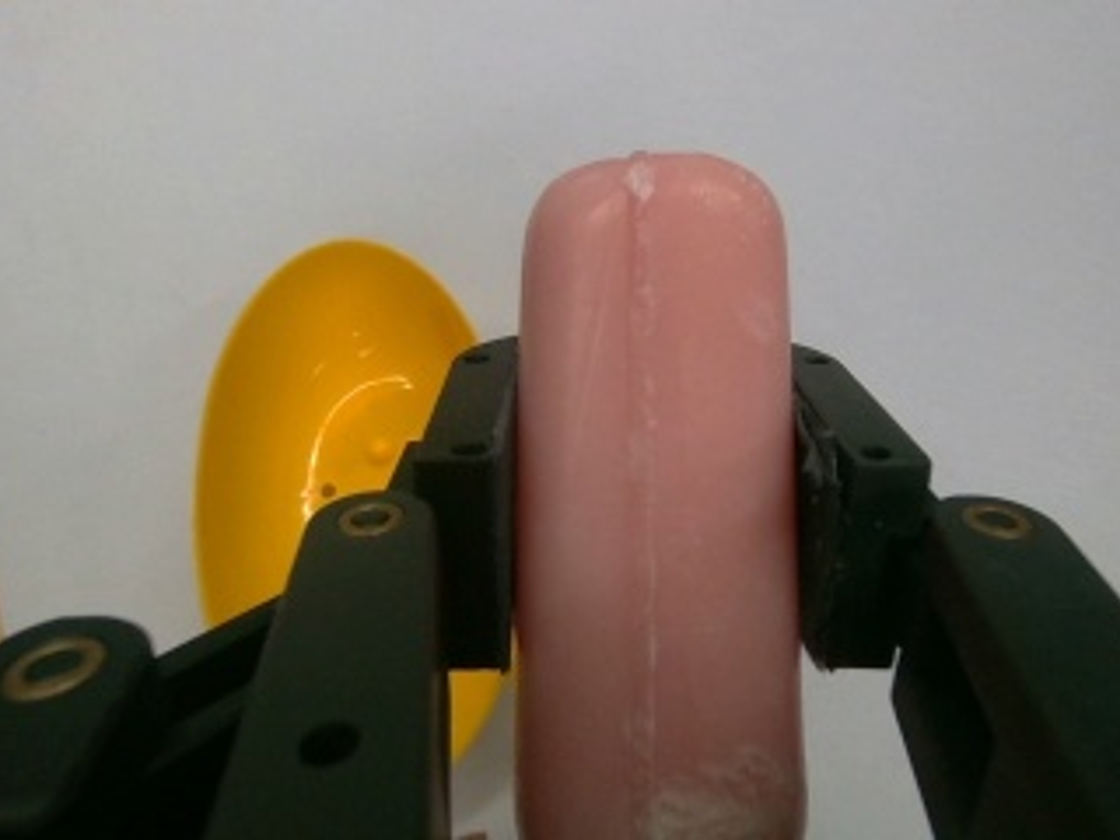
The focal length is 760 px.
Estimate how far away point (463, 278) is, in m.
0.249
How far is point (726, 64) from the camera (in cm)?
28.3
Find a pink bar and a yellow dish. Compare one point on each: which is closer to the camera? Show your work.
Pink bar: pixel (656, 596), depth: about 6.9 cm
Yellow dish: pixel (351, 334), depth: about 20.0 cm
Comparison: 6.9 < 20.0
Closer: pink bar
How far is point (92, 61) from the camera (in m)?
0.271
